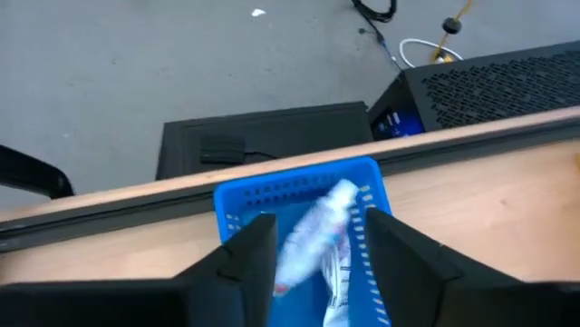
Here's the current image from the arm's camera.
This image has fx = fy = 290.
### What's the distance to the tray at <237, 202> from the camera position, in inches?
8.4 inches

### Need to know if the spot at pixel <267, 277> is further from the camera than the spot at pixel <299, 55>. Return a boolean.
false

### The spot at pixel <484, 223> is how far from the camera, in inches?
10.3 inches

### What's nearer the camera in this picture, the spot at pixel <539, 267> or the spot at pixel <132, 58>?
the spot at pixel <539, 267>

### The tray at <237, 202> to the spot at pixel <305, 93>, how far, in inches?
41.5 inches

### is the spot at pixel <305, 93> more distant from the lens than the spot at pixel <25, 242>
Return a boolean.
true

